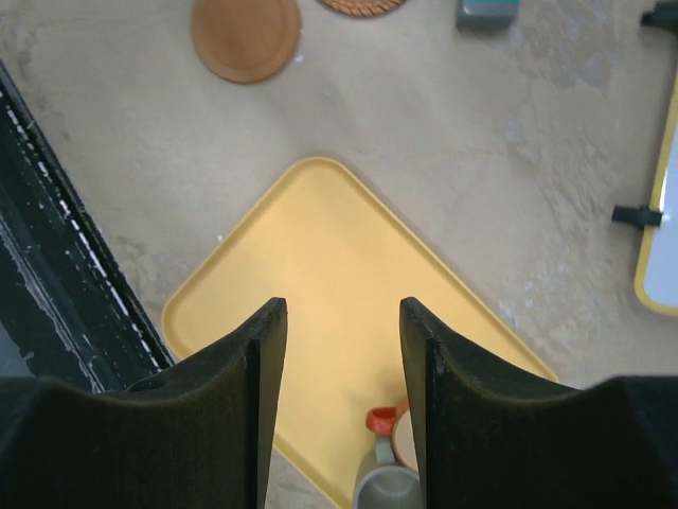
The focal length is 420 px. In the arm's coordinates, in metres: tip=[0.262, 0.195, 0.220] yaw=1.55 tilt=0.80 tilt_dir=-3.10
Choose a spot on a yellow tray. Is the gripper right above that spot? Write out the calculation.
Yellow tray: at (319, 244)
Where the gripper would land: (362, 255)
Error right in the image ≈ -0.036 m
Error up in the image ≈ 0.009 m
Image right, in the arm's axes = (cos(yaw), sin(yaw)) = (cos(1.55), sin(1.55)) = (0.021, 1.000)
Image up, in the arm's axes = (-sin(yaw), cos(yaw)) = (-1.000, 0.021)
Move = error right * image right + error up * image up = -0.036 * (0.021, 1.000) + 0.009 * (-1.000, 0.021) = (-0.010, -0.036) m
New position = tip + move = (0.262, 0.195) + (-0.010, -0.036) = (0.252, 0.159) m
Length of the move = sqrt((-0.010)^2 + (-0.036)^2) = 0.037 m
Lined up (within 0.02 m)? 0.037 >= 0.02, so no
